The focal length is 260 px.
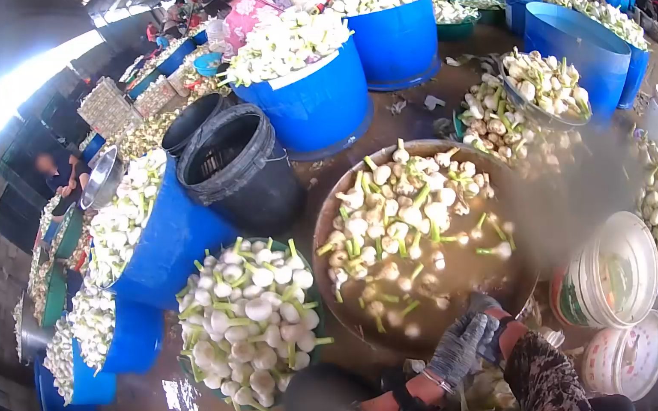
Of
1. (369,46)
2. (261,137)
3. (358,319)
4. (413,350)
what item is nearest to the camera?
(413,350)

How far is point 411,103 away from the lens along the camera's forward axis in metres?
1.151

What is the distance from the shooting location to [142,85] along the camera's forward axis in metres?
2.579

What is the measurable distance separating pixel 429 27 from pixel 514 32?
1.053 m

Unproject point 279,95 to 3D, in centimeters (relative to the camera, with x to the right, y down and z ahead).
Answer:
(-17.5, -38.7, 85.8)

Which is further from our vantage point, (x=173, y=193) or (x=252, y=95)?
(x=252, y=95)

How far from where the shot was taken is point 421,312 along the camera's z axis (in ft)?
1.917

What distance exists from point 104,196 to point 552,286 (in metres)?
1.439

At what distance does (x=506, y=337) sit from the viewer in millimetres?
360

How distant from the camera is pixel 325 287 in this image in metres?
0.657

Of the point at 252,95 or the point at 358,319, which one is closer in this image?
the point at 358,319

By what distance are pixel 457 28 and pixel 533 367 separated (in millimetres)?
1939

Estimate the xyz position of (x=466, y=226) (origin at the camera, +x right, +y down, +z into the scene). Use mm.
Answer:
(387, 58, 672)

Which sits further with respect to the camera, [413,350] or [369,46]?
[369,46]

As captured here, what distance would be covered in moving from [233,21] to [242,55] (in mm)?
417

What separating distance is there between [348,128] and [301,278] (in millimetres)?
687

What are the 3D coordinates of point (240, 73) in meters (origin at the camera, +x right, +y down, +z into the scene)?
(-0.347, -0.516, 0.891)

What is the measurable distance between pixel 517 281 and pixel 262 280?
0.682 metres

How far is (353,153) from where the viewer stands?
3.741 ft

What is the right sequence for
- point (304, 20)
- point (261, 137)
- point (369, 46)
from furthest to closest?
point (369, 46) → point (304, 20) → point (261, 137)

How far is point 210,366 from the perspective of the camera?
588mm

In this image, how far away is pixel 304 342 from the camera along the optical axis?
61.0cm

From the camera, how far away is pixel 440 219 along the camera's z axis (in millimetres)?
668
